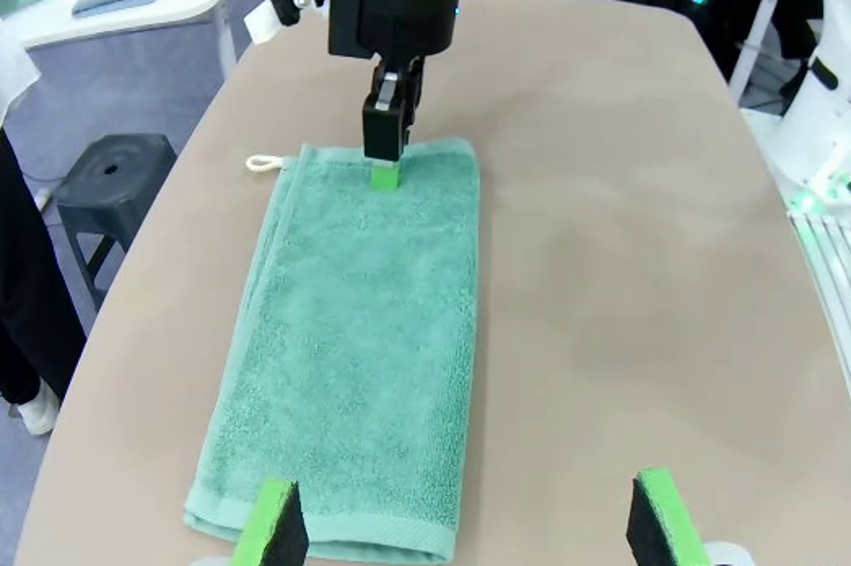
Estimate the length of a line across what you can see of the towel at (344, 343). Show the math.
Real size ≈ 17.3 cm
Edges: (232, 332), (474, 356)
Size in pixels = √((474 − 232)² + (356 − 332)²) = 243 px
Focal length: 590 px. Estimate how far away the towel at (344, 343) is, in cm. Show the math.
Distance from the camera = focal length × real size / size in pixels = 590 × 17.3 / 243 = 42.0 cm
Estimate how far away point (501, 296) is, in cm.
43.8
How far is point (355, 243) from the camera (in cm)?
45.2
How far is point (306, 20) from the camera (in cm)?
69.0
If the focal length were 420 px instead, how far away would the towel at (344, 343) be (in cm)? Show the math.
Distance from the camera = focal length × real size / size in pixels = 420 × 17.3 / 243 = 29.9 cm
